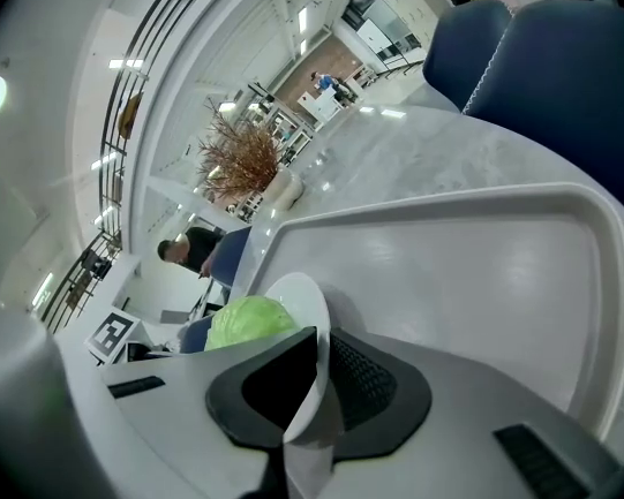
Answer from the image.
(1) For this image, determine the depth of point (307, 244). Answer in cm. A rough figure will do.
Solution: 25 cm.
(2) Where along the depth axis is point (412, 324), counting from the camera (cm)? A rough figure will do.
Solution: 9 cm.
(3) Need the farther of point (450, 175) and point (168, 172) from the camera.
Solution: Point (168, 172).
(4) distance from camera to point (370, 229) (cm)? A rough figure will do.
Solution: 16 cm.
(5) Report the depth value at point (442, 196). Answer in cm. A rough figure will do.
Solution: 9 cm.
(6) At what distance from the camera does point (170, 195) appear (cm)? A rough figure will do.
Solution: 243 cm.
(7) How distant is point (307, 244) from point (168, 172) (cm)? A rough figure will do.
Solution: 449 cm.
